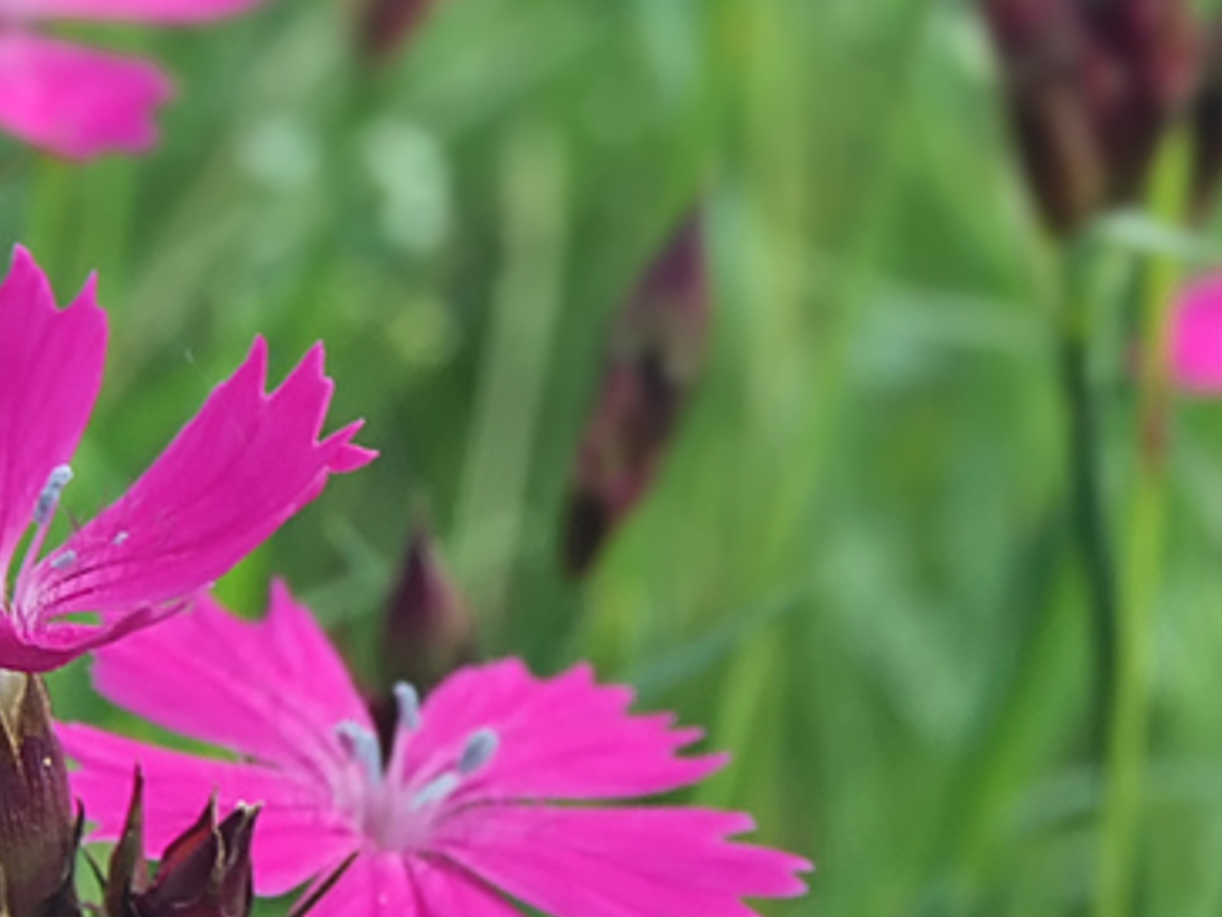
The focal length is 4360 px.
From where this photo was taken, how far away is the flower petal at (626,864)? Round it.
~6 inches
